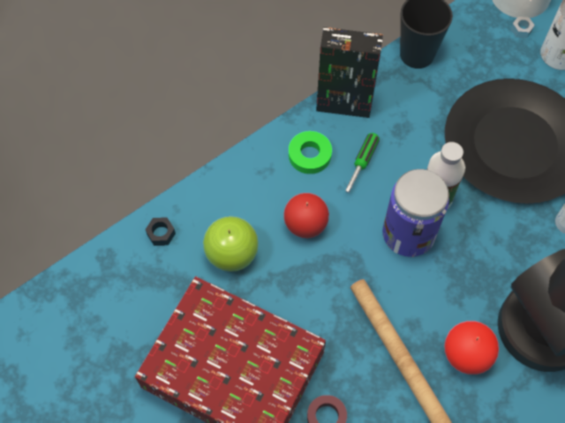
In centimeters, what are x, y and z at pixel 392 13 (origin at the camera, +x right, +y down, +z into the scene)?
(34.1, -61.5, 261.2)

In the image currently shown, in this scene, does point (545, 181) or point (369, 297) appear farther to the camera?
point (545, 181)

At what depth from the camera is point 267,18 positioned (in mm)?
2604

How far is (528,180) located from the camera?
1333 mm

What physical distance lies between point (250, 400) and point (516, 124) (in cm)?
63.7

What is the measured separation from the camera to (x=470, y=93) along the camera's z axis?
54.98 inches

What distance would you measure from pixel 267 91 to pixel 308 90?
0.12 meters

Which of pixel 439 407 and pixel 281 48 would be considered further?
pixel 281 48

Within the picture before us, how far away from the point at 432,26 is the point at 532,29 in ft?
0.62

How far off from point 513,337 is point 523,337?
1.5 centimetres

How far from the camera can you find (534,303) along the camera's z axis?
3.641 feet

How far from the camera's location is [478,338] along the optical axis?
1.14 meters

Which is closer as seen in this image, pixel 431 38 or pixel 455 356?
pixel 455 356

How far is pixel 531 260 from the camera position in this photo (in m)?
1.28

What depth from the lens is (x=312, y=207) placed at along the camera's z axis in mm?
1248

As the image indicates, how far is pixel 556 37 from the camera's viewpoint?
1.38m

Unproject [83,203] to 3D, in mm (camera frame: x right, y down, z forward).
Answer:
(-548, -23, 2318)
